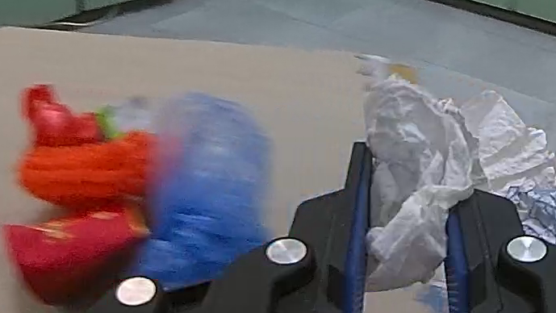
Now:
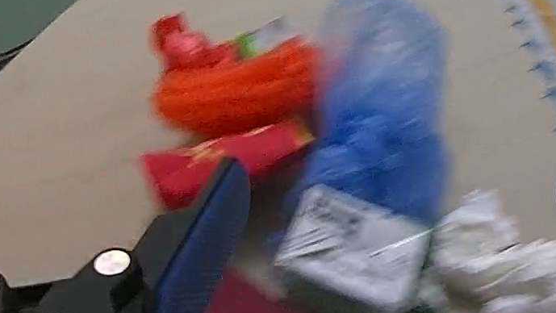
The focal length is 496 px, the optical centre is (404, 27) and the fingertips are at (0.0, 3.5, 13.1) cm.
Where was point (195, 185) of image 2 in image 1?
[47, 263]
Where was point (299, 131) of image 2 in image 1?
[137, 220]
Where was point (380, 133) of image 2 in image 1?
[206, 230]
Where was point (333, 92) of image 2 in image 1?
[166, 187]
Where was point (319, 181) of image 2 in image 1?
[150, 272]
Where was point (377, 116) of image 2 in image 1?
[203, 214]
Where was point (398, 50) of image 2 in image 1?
[226, 152]
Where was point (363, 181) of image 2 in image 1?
[191, 273]
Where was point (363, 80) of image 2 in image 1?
[193, 178]
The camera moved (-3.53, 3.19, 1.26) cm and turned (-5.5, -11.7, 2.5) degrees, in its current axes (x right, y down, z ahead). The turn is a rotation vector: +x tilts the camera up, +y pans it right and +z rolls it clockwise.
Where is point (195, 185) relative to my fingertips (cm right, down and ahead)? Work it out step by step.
Match in image 1: (47, 263)
Lens distortion: too large to triangulate
Depth by eye ≈ 21.1 cm
Right of the camera ≈ -9.9 cm
Down from the camera ≈ 7.4 cm
From the fingertips = (right, down, depth) - fingertips = (-9.9, 7.4, 21.1) - (0.0, 3.5, 13.1) = (-9.9, 3.9, 8.0) cm
If I closed now, would that point be between the fingertips? no
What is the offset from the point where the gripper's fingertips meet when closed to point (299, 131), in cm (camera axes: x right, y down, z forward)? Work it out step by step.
Match in image 1: (137, 220)
Lens distortion: too large to triangulate
Depth by eye ≈ 23.6 cm
Right of the camera ≈ -5.2 cm
Down from the camera ≈ 5.1 cm
From the fingertips = (right, down, depth) - fingertips = (-5.2, 5.1, 23.6) - (0.0, 3.5, 13.1) = (-5.2, 1.6, 10.5) cm
If I closed now, would that point be between the fingertips? no
